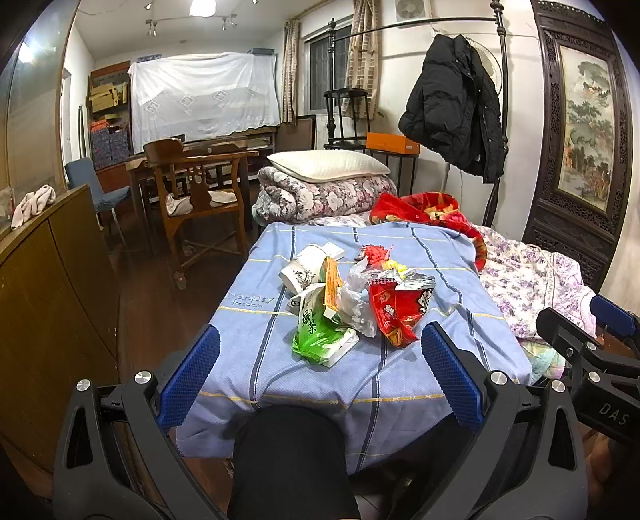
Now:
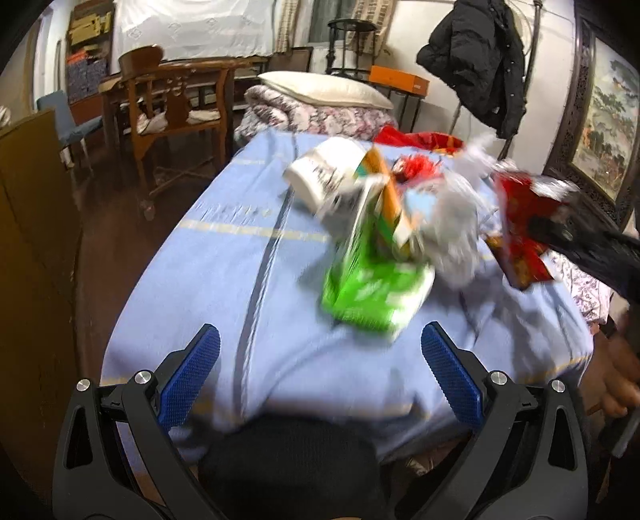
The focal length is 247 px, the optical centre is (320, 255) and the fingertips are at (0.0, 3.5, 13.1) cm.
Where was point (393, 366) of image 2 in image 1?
[328, 379]
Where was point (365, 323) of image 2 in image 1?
[312, 357]
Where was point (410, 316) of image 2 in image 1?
[342, 354]
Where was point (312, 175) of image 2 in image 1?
[294, 277]
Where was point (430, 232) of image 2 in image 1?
[343, 310]
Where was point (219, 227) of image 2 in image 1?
[242, 310]
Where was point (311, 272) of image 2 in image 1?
[291, 334]
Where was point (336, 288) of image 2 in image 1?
[299, 341]
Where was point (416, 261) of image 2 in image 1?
[342, 325]
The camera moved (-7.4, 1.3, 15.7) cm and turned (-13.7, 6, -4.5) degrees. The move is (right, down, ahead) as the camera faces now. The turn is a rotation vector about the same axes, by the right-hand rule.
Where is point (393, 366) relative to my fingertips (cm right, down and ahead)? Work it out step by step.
In image 1: (328, 379)
Lens distortion: too large to triangulate
Depth ≈ 13.4 cm
Right of the camera ≈ 4.4 cm
Down from the camera ≈ 6.7 cm
Offset = (right, down, depth) - fingertips = (4.4, 6.7, 13.4) - (0.0, 3.5, 13.1) = (4.4, 3.2, 0.3) cm
Would the fingertips close on that exact spot? no
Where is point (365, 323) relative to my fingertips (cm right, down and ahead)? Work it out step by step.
In image 1: (312, 357)
Lens distortion: small
Corrected for the turn = (312, 357) rotated by (13.7, -6, 4.5) degrees = (282, 292)
Parallax in x = 282 - 365 = -83 px
Pixels from centre = 282 - 320 = -38 px
Depth = (focal length * move right - pixels from centre * move ahead) / parallax = (247 * (-7.4) - (-38) * 15.7) / (-83) = (-1827.8 - (-596.6)) / (-83) = -1231.2 / (-83) = 14.8 cm
Right of the camera ≈ 2.8 cm
Down from the camera ≈ 4.2 cm
Offset = (right, down, depth) - fingertips = (2.8, 4.2, 14.8) - (0.0, 3.5, 13.1) = (2.8, 0.7, 1.7) cm
Would the fingertips close on that exact spot? maybe
